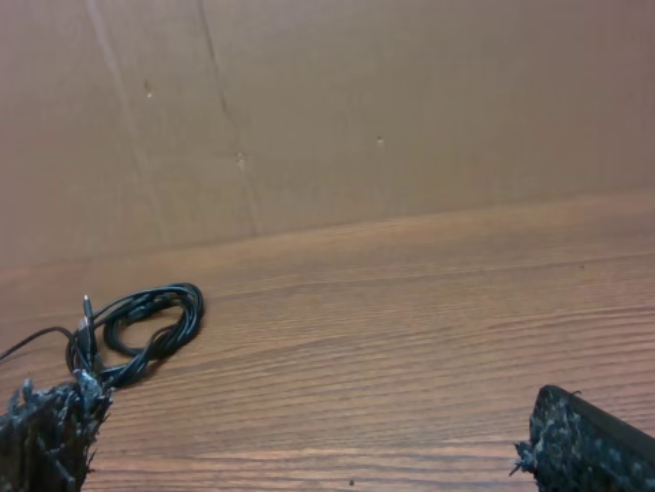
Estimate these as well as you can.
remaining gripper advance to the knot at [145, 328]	324 millimetres
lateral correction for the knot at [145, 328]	left
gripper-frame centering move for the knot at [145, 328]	190 millimetres left and 211 millimetres down
